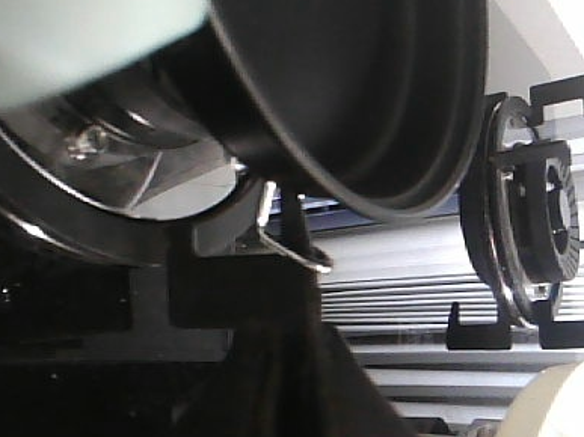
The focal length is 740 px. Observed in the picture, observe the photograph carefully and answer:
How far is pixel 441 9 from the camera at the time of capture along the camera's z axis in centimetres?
25.6

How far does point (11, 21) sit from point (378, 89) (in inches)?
6.79

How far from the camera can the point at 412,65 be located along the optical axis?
0.829 ft

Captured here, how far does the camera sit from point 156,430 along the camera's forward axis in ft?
0.736

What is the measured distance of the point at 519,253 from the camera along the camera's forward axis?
576 mm

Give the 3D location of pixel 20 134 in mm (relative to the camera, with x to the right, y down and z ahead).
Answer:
(-66, -20, 180)

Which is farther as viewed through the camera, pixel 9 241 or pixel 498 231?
pixel 498 231

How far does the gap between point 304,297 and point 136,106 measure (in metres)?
0.067

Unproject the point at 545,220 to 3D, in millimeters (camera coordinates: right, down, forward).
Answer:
(196, 2, 572)

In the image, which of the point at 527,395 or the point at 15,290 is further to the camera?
the point at 527,395

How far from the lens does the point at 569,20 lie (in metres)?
0.836

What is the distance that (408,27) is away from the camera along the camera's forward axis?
25.5cm

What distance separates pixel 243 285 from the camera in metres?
0.204

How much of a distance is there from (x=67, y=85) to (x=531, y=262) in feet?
1.746

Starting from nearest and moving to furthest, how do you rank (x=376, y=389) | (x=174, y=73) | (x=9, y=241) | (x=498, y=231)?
(x=376, y=389) < (x=174, y=73) < (x=9, y=241) < (x=498, y=231)

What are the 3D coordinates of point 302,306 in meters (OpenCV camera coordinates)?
(0.003, 0.023, 0.191)

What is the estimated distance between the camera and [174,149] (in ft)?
0.733

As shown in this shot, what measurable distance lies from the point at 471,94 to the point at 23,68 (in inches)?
7.24

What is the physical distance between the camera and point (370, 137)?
233mm

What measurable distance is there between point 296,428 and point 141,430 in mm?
131

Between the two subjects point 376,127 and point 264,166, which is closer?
point 264,166

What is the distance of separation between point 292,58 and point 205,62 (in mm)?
83

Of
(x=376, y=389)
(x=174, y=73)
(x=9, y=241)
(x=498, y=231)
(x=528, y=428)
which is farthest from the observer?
(x=498, y=231)
